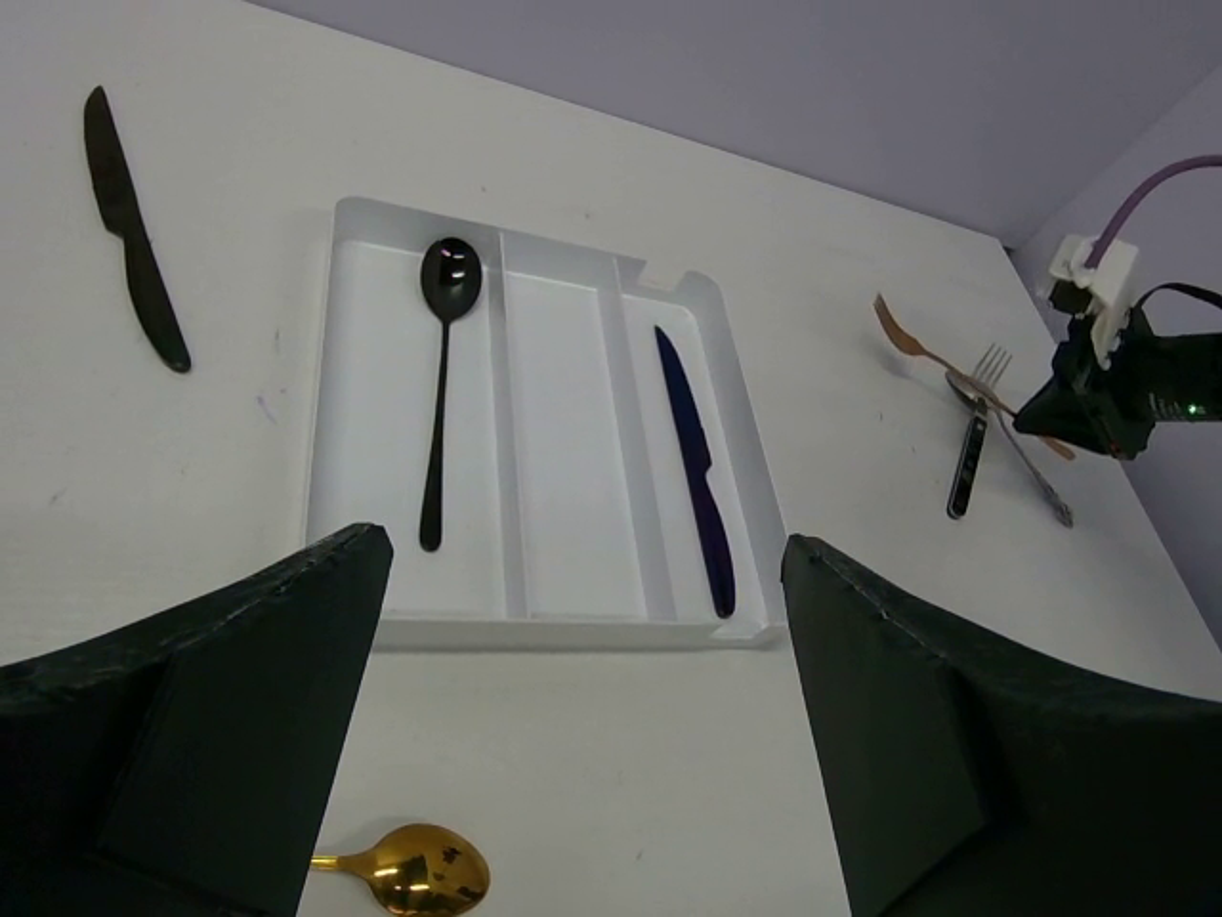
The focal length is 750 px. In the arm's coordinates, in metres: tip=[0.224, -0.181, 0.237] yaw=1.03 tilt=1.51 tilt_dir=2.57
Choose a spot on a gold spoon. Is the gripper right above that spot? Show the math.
Gold spoon: pixel (422, 870)
Where the gripper would land: (372, 785)
Offset right in the picture ≈ 0.025 m
Offset up in the picture ≈ -0.032 m
Picture right, in the arm's axes = (cos(yaw), sin(yaw)) = (cos(1.03), sin(1.03)) = (0.515, 0.857)
Picture up, in the arm's axes = (-sin(yaw), cos(yaw)) = (-0.857, 0.515)
Move = offset right × picture right + offset up × picture up = 0.025 × (0.515, 0.857) + (-0.032) × (-0.857, 0.515) = (0.040, 0.005) m
New position = tip + move = (0.224, -0.181) + (0.040, 0.005) = (0.264, -0.176) m
Length of the move = √(0.040² + 0.005²) = 0.040 m
Lined up (within 0.02 m)? 0.040 ≥ 0.02, so no
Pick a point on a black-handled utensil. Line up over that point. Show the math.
Black-handled utensil: pixel (104, 151)
Where the gripper would land: (372, 785)
Offset right in the picture ≈ -0.214 m
Offset up in the picture ≈ 0.317 m
Picture right, in the arm's axes = (cos(yaw), sin(yaw)) = (cos(1.03), sin(1.03)) = (0.515, 0.857)
Picture up, in the arm's axes = (-sin(yaw), cos(yaw)) = (-0.857, 0.515)
Move = offset right × picture right + offset up × picture up = -0.214 × (0.515, 0.857) + 0.317 × (-0.857, 0.515) = (-0.382, -0.020) m
New position = tip + move = (0.224, -0.181) + (-0.382, -0.020) = (-0.158, -0.201) m
Length of the move = √((-0.382)² + (-0.020)²) = 0.383 m
Lined up before moving (within 0.02 m)? 0.383 ≥ 0.02, so no
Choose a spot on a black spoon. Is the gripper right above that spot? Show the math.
Black spoon: pixel (451, 272)
Where the gripper would land: (372, 785)
Offset right in the picture ≈ -0.013 m (as if seen from straight overhead; perspective puts the point's pixel right of the landing spot)
Offset up in the picture ≈ 0.284 m
Picture right, in the arm's axes = (cos(yaw), sin(yaw)) = (cos(1.03), sin(1.03)) = (0.515, 0.857)
Picture up, in the arm's axes = (-sin(yaw), cos(yaw)) = (-0.857, 0.515)
Move = offset right × picture right + offset up × picture up = -0.013 × (0.515, 0.857) + 0.284 × (-0.857, 0.515) = (-0.250, 0.135) m
New position = tip + move = (0.224, -0.181) + (-0.250, 0.135) = (-0.026, -0.046) m
Length of the move = √((-0.250)² + 0.135²) = 0.284 m
Lined up (within 0.02 m)? 0.284 ≥ 0.02, so no
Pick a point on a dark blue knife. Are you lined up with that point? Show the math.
Dark blue knife: pixel (694, 444)
Where the gripper would land: (372, 785)
Offset right in the picture ≈ 0.162 m
Offset up in the picture ≈ 0.222 m
Picture right, in the arm's axes = (cos(yaw), sin(yaw)) = (cos(1.03), sin(1.03)) = (0.515, 0.857)
Picture up, in the arm's axes = (-sin(yaw), cos(yaw)) = (-0.857, 0.515)
Move = offset right × picture right + offset up × picture up = 0.162 × (0.515, 0.857) + 0.222 × (-0.857, 0.515) = (-0.107, 0.253) m
New position = tip + move = (0.224, -0.181) + (-0.107, 0.253) = (0.117, 0.072) m
Length of the move = √((-0.107)² + 0.253²) = 0.275 m
Lined up (within 0.02 m)? 0.275 ≥ 0.02, so no
